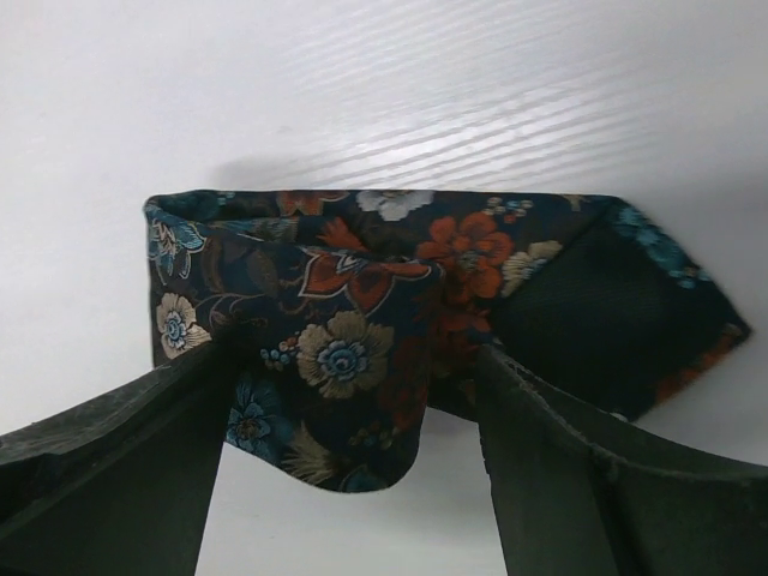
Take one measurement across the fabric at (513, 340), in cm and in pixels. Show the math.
True span ≈ 16.9 cm
Endpoints: (154, 340), (742, 340)
Span in the image = 742 - 154 = 588 px
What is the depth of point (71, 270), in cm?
24.0
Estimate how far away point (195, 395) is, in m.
0.118
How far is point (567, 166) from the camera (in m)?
0.157
